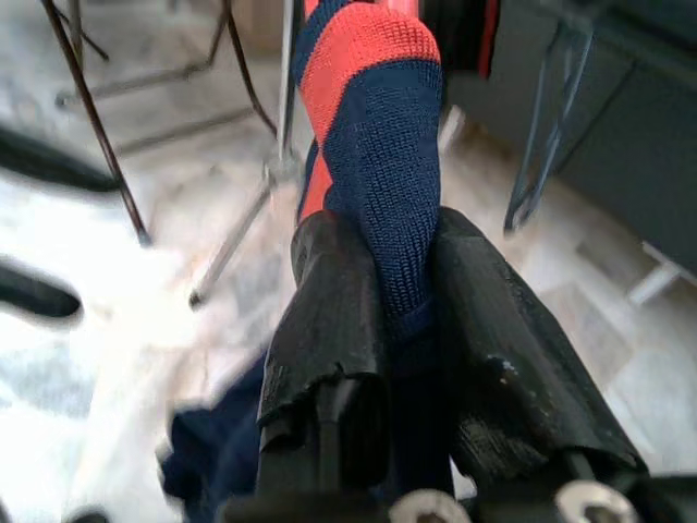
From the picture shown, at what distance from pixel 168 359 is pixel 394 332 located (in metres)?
0.956

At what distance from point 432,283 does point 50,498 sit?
0.943m

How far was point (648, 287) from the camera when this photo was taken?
3.785ft

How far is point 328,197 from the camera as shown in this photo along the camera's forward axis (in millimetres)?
89

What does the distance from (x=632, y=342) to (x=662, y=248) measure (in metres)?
0.264

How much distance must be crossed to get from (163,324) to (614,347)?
1068mm

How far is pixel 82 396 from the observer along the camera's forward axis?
0.851 metres

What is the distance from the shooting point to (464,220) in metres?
0.079

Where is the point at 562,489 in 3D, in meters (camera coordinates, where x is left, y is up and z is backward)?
(-0.029, -0.033, -0.061)

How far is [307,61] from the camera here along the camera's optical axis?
0.305ft

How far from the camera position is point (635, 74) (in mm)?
880

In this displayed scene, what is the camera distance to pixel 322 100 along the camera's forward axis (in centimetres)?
8.8

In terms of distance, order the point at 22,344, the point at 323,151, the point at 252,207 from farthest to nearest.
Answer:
1. the point at 22,344
2. the point at 252,207
3. the point at 323,151

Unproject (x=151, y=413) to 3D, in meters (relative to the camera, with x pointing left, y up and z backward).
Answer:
(0.387, -0.307, -0.844)

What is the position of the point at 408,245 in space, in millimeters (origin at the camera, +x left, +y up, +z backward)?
(-10, 2, -72)

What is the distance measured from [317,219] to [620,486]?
0.062 m

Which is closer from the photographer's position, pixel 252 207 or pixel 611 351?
pixel 252 207

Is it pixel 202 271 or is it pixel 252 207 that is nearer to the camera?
pixel 252 207

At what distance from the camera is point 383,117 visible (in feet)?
0.249

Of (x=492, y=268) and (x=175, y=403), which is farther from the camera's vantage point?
(x=175, y=403)

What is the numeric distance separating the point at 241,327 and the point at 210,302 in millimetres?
102

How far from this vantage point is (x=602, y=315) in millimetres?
1138

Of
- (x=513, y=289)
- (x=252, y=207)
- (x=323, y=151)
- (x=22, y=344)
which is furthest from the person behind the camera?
(x=22, y=344)
